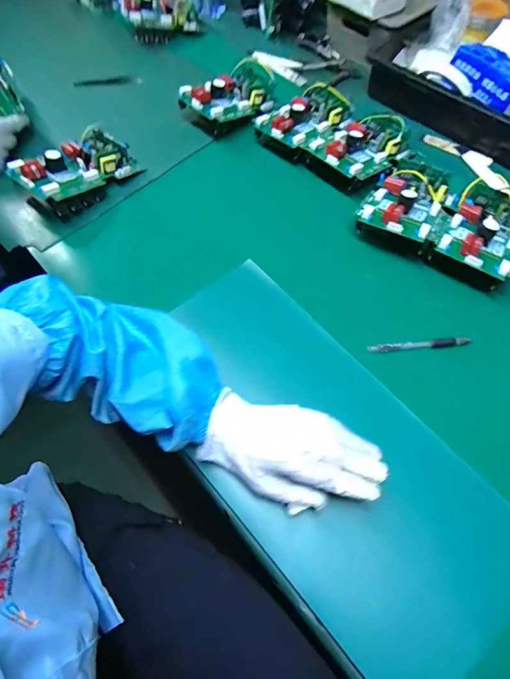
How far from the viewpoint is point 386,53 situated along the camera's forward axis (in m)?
0.724

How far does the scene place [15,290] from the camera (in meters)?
0.363

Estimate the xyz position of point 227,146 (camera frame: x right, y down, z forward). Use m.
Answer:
(-0.049, -0.344, 0.679)

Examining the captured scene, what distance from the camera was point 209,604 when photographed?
458 millimetres

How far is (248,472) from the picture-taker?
371mm

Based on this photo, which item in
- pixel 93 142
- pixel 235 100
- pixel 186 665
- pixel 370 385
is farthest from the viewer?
pixel 235 100

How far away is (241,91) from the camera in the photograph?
0.696 meters

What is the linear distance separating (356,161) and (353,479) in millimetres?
475

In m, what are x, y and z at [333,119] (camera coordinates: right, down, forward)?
(0.137, -0.383, 0.665)

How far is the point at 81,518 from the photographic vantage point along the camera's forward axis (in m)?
0.469

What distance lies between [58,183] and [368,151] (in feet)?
1.575

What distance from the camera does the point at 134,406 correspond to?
14.64 inches

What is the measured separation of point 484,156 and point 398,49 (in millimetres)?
285

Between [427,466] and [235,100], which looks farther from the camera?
[235,100]

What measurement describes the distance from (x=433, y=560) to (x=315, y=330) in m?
0.308

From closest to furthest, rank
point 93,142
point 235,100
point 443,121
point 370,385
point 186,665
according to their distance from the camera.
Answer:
1. point 186,665
2. point 370,385
3. point 93,142
4. point 235,100
5. point 443,121

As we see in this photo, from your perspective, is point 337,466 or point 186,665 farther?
point 186,665

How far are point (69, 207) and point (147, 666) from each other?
58.4 cm

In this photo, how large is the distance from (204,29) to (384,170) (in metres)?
0.613

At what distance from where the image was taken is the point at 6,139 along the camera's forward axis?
623 mm

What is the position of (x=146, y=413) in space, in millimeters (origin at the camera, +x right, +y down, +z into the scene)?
(-105, 72, 375)

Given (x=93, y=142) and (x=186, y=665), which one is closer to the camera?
(x=186, y=665)

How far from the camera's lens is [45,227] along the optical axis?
0.582 meters
